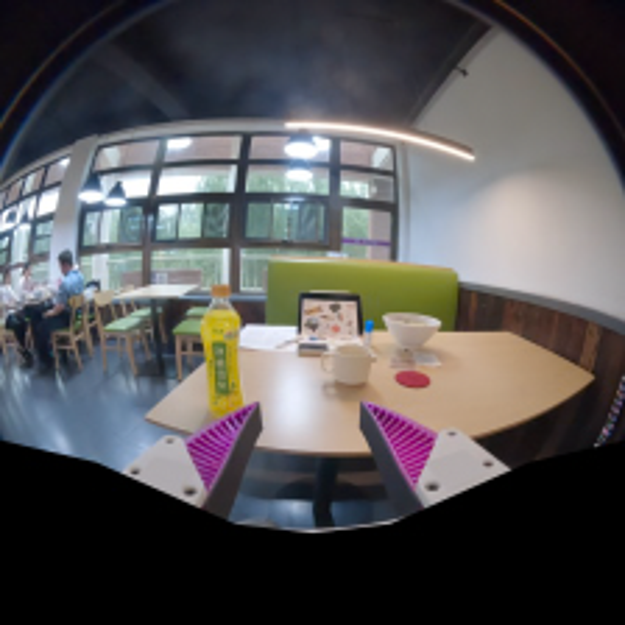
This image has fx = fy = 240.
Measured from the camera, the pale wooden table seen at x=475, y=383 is 0.50 m away.
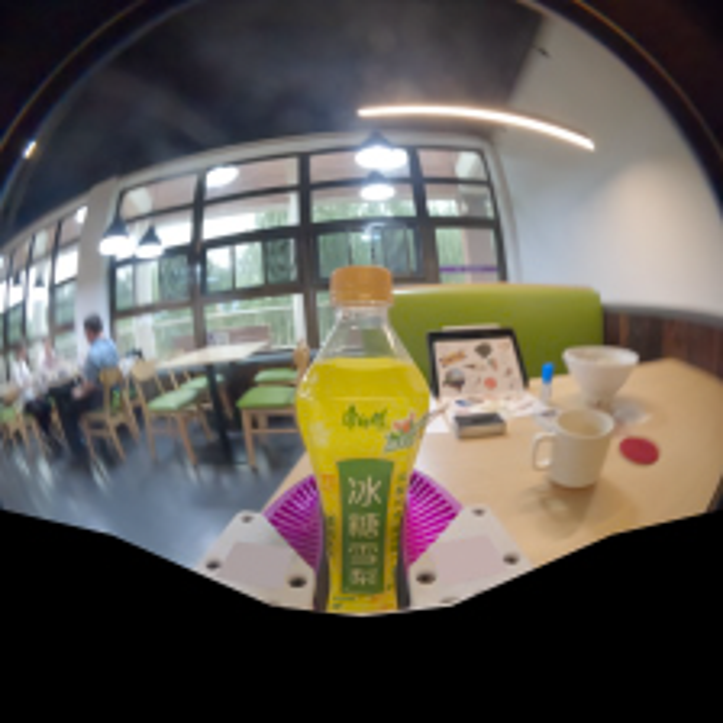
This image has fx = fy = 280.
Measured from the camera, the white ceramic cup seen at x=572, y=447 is 0.22 m away.
